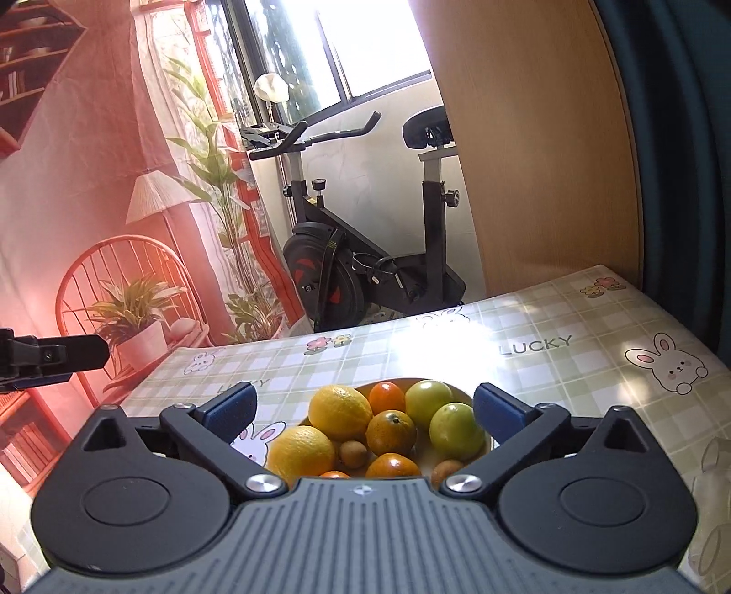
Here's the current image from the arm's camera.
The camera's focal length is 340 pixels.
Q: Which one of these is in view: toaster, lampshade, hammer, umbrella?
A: Lampshade
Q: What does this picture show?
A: A dark gripper reaches towards a bowl of fruit on a table, with an exercise bike in the background.
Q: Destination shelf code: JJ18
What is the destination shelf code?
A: The destination shelf code is JJ18.
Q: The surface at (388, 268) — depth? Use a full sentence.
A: From the lens, the surface at (388, 268) is about 992mm away.
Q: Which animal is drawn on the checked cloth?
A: A white rabbit
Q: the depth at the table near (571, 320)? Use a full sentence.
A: In camera coordinates, the table near (571, 320) has a depth of 376mm.
